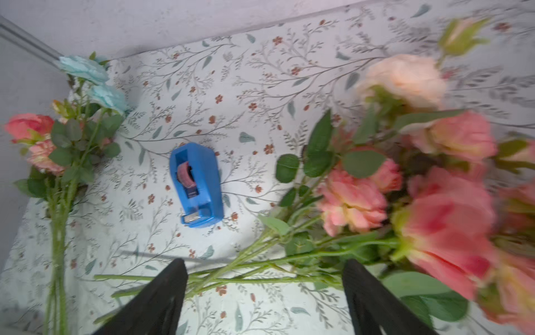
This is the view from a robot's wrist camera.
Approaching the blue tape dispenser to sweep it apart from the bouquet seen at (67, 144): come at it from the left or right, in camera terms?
left

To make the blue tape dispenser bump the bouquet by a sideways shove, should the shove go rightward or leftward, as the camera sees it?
leftward

